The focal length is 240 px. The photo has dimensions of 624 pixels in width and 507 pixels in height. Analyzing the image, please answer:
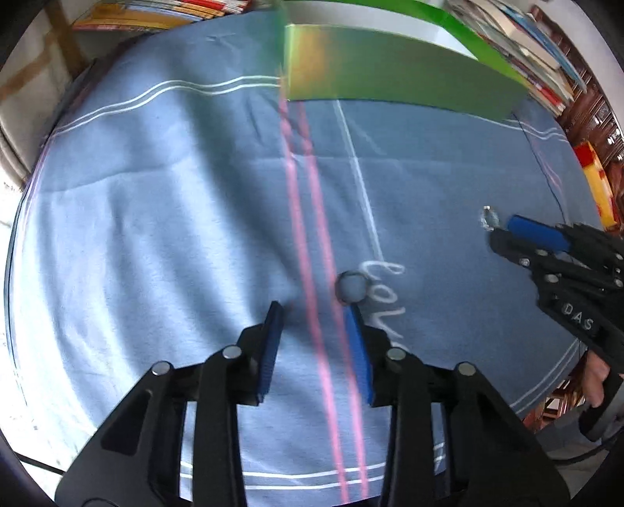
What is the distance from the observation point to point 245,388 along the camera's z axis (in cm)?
6.5

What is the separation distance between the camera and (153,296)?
12.1 cm

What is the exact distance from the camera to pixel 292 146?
15.7 cm

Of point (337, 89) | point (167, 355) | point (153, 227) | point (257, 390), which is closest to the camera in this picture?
point (257, 390)

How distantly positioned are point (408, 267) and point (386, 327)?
0.129ft

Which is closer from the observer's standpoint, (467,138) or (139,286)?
(139,286)

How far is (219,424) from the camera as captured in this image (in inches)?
1.81

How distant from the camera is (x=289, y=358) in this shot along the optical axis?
0.119 metres

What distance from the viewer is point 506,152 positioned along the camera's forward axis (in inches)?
7.41

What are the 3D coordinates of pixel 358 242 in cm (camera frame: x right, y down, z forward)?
(2.8, -0.3, 14.2)

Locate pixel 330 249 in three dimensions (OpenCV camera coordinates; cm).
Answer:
(1.1, 0.1, 13.9)

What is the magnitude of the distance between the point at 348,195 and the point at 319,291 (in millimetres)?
64

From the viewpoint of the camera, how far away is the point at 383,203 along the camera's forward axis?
151 millimetres

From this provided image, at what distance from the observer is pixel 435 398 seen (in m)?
0.063

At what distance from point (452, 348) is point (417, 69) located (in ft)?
0.695

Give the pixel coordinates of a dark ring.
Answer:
(350, 287)

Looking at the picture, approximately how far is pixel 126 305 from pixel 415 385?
16.1cm
